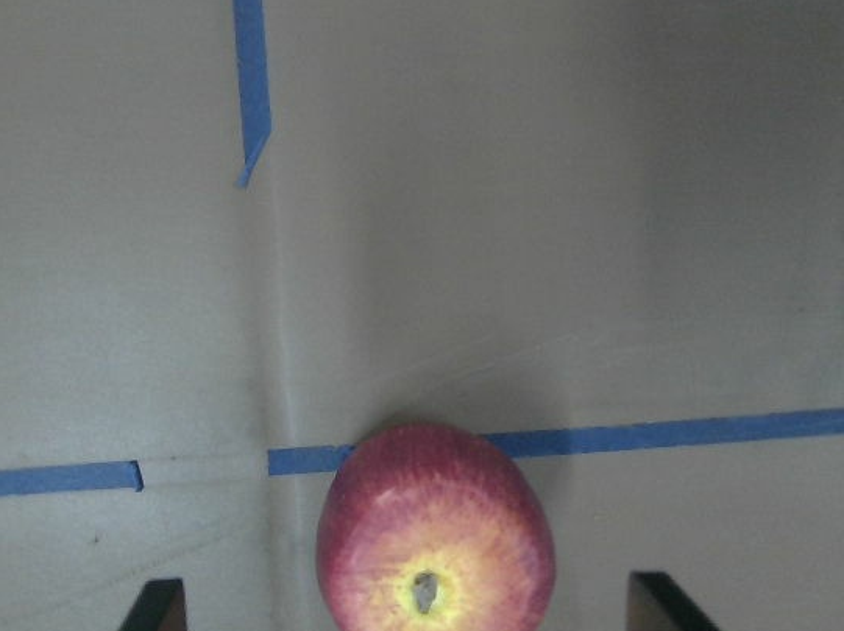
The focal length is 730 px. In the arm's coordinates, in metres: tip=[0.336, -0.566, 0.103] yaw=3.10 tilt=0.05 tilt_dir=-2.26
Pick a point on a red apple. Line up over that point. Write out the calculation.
Red apple: at (436, 571)
Spot straight below the gripper: (385, 519)
Error right in the image ~ 0.014 m
Error up in the image ~ -0.015 m
Image right, in the arm's axes = (cos(yaw), sin(yaw)) = (cos(3.10), sin(3.10)) = (-0.999, 0.042)
Image up, in the arm's axes = (-sin(yaw), cos(yaw)) = (-0.042, -0.999)
Move = error right * image right + error up * image up = 0.014 * (-0.999, 0.042) + (-0.015) * (-0.042, -0.999) = (-0.013, 0.016) m
New position = tip + move = (0.336, -0.566) + (-0.013, 0.016) = (0.323, -0.550) m
Length of the move = sqrt((-0.013)**2 + 0.016**2) = 0.021 m
Lined up before the move (within 0.02 m)? 0.021 >= 0.02, so no
